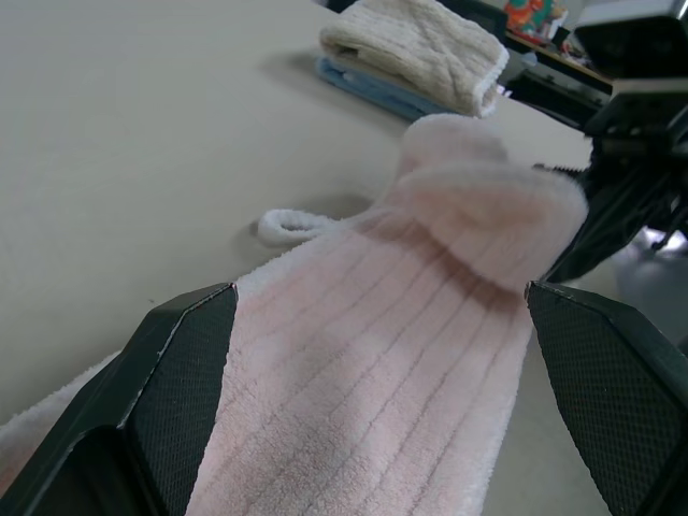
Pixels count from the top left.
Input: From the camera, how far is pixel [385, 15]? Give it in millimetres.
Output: roughly 420 mm
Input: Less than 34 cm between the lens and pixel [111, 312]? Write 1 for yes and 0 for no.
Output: 1
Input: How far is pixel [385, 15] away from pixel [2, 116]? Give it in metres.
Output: roughly 0.346 m
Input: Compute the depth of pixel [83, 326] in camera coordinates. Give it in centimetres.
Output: roughly 14.2 cm
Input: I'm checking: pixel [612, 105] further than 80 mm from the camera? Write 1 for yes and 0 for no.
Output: 1
